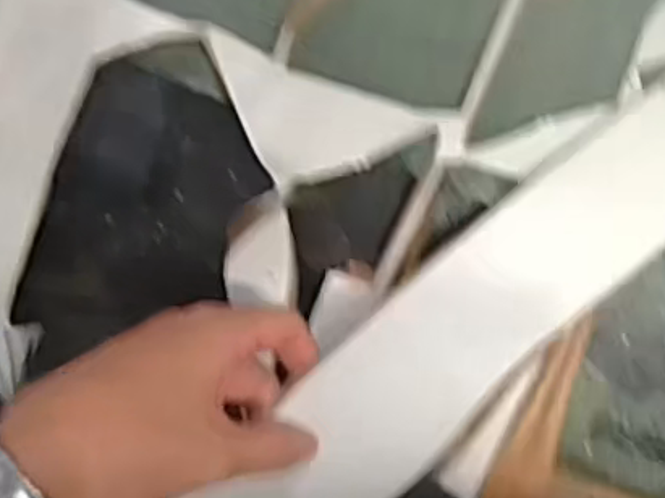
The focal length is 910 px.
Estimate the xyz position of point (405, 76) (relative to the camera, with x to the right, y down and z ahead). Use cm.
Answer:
(3.5, -8.2, 42.6)

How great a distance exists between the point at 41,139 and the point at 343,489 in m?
0.222

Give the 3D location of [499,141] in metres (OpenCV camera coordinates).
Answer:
(0.080, -0.052, 0.427)

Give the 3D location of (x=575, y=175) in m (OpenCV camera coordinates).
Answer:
(0.116, -0.035, 0.422)

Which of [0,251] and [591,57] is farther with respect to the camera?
[0,251]

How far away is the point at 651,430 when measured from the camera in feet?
1.533

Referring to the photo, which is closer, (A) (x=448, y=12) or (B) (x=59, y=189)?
(A) (x=448, y=12)

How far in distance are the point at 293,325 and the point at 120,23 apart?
163 mm

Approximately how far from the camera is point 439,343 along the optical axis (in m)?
0.433

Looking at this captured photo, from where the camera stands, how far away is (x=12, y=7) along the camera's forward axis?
43.0cm

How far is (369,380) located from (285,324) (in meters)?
0.053

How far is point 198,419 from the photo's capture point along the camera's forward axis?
361 millimetres

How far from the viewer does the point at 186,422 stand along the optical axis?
35.7 cm

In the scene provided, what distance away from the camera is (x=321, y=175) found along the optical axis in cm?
43.7

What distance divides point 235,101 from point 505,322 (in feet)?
0.546

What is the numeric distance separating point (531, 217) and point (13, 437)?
238 millimetres

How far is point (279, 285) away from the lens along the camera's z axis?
0.460 meters

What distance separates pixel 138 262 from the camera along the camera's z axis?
1.554 feet

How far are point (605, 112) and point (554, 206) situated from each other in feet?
0.166

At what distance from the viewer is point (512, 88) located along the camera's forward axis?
423 mm
